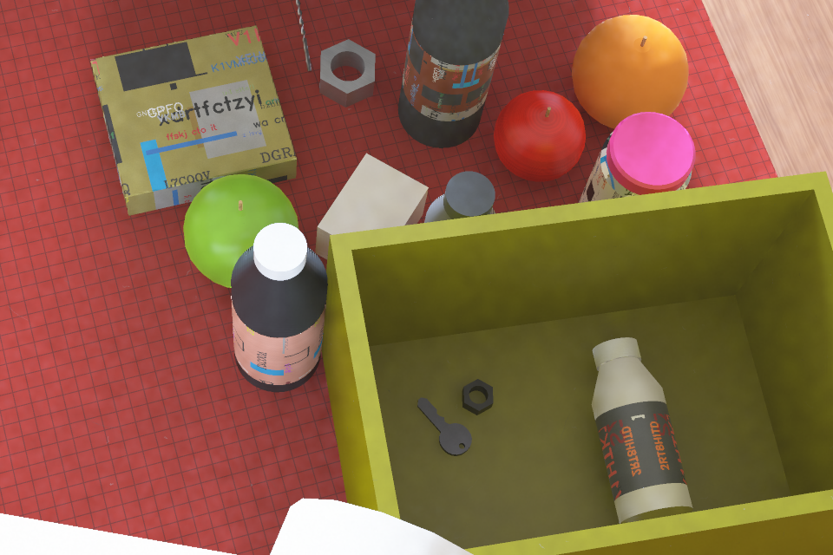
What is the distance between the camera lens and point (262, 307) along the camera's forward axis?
899mm

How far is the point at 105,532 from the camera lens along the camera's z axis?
0.702 meters

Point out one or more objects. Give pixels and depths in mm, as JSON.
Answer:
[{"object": "nut", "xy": [350, 58], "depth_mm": 1109}]

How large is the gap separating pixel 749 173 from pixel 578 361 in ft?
0.650

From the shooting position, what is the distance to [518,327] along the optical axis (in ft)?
3.440

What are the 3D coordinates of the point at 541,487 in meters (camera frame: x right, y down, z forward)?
(0.081, 0.137, 1.006)

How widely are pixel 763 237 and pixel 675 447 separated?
0.144 meters

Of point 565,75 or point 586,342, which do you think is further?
point 565,75

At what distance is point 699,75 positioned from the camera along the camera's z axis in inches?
44.98

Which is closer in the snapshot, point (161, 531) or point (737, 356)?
point (161, 531)

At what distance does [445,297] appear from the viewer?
97.4 centimetres

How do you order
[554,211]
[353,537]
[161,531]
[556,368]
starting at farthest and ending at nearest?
[556,368] > [161,531] > [554,211] > [353,537]

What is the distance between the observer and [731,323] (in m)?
1.064

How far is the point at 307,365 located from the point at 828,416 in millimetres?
326

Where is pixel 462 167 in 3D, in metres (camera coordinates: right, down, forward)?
(0.033, -0.078, 1.095)

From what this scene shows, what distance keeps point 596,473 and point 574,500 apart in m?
0.024

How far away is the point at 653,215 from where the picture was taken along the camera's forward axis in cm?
91.2

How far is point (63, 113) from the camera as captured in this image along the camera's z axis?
1.083 metres
